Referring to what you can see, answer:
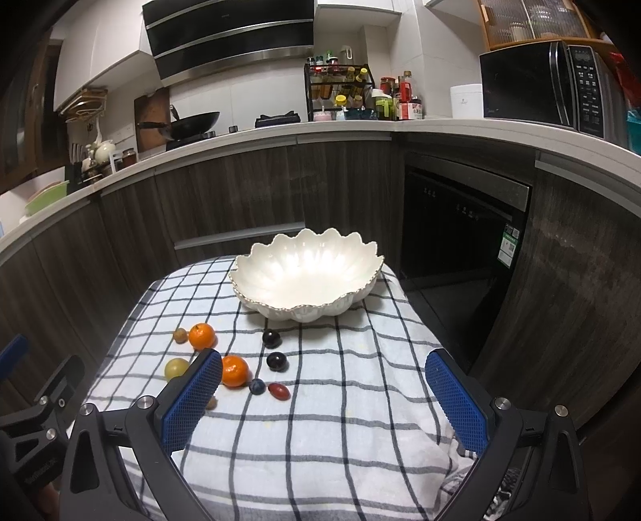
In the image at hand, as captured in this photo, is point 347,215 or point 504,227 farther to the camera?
point 347,215

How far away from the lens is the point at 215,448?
216 millimetres

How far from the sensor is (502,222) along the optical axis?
15.89 inches

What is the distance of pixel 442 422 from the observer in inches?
8.55

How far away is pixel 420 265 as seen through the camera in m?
0.887

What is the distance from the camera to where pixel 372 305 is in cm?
42.1

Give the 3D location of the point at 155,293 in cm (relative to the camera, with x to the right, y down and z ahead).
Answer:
(-41.2, 4.3, 50.1)

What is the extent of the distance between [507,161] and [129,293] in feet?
5.140

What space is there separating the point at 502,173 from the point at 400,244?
0.673 metres

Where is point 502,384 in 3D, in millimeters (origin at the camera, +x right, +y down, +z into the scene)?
(430, 260, 435)

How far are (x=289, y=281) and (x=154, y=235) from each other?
2.618 ft

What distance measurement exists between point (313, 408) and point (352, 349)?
10.9cm

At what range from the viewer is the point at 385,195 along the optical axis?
941mm

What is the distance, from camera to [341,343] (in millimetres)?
357

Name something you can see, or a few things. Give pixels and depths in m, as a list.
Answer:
- green-yellow apple (176, 367): 0.279 m
- built-in oven (460, 225): 0.573 m
- white scalloped bowl (307, 274): 0.529 m
- checked cloth (340, 421): 0.249 m
- red grape (278, 391): 0.282 m

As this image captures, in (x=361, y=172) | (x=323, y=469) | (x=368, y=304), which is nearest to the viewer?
(x=323, y=469)

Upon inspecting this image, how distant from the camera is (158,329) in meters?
0.400

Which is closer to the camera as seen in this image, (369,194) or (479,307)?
(479,307)
